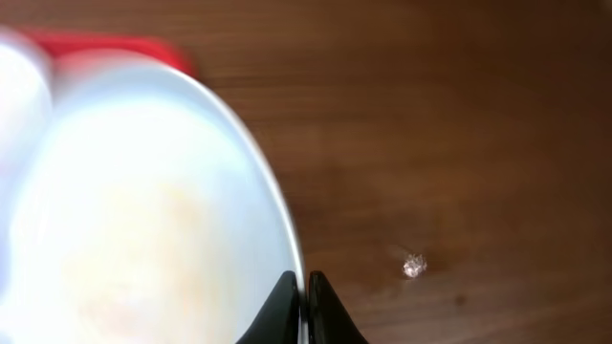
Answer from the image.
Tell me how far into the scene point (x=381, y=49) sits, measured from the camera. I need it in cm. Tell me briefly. Estimated at 35 cm.
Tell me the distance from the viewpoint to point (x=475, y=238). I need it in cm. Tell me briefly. Depth: 30 cm.
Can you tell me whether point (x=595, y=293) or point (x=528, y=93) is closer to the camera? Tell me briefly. That's point (x=595, y=293).
